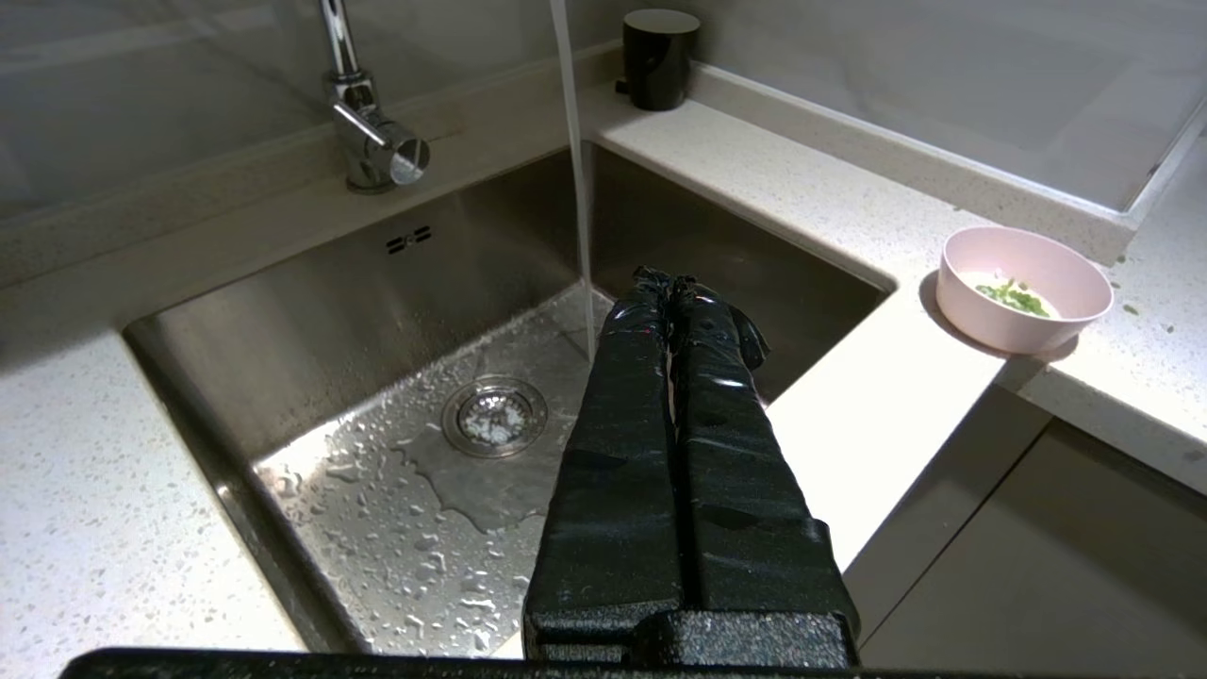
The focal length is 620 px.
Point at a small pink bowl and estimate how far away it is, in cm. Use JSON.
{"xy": [1041, 262], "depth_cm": 51.1}
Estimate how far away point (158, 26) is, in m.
0.485
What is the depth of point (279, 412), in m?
0.614
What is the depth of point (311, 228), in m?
0.570
